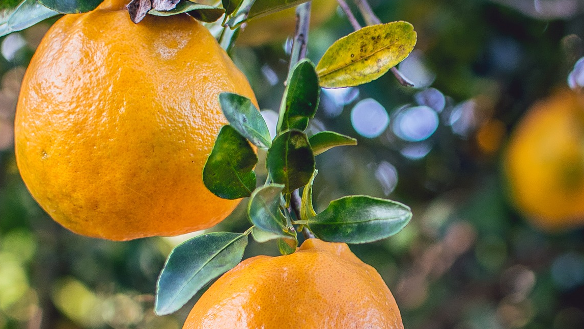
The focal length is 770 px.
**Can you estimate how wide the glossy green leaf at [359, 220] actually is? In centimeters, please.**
1.4 centimeters wide.

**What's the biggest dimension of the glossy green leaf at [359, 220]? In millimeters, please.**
Approximately 31 millimeters.

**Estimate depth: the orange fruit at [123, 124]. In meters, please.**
Estimated at 0.229 meters.

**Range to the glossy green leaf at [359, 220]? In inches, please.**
Around 9.0 inches.

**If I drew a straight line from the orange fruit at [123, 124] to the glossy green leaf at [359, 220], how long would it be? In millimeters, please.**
I'd say 75 millimeters.

